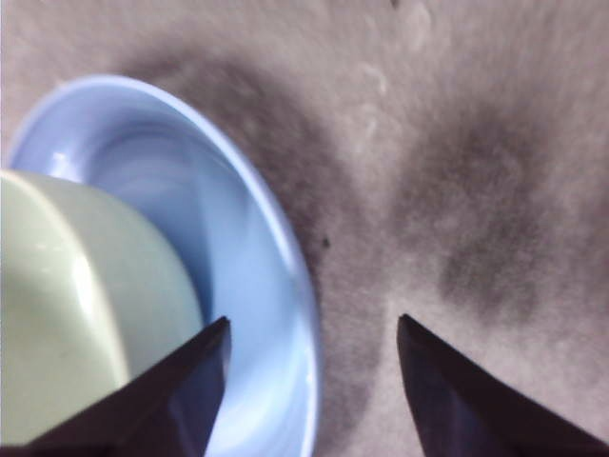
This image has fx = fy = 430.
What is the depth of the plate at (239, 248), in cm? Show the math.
Real span: about 16.2 cm
Edge pixels: (74, 82), (315, 436)
Apparent span = sqrt((315 - 74)^2 + (436 - 82)^2) = 428 px
Distance from the camera = focal length * real span / apparent span = 430 * 16.2 / 428 = 16.3 cm
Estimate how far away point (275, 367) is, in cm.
16.4
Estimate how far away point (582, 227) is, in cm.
11.1
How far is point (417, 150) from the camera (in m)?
0.130
